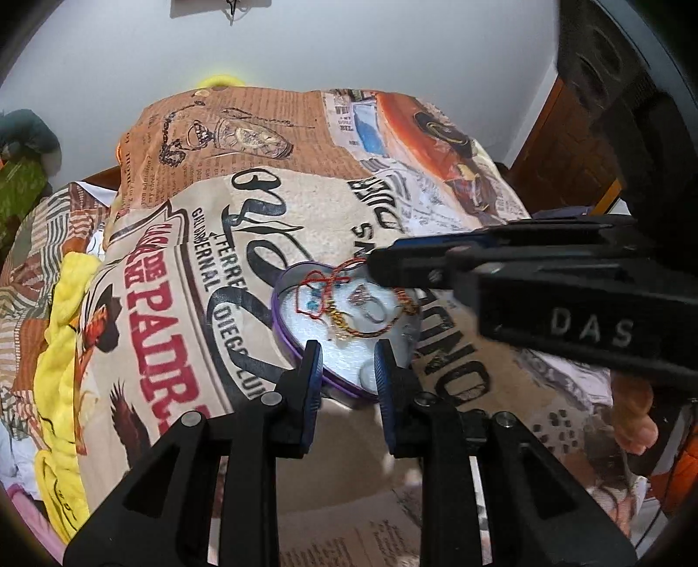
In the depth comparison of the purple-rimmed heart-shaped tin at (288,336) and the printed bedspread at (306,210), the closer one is the purple-rimmed heart-shaped tin.
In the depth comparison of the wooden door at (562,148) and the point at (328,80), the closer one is the point at (328,80).
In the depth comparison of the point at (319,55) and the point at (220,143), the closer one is the point at (220,143).
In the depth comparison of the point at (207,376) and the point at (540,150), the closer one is the point at (207,376).
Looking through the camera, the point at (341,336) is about 171 mm away.
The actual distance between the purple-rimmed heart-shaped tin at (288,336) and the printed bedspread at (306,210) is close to 149 mm.
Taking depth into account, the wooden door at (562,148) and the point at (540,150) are 208 mm apart.
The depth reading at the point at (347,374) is 153 mm.
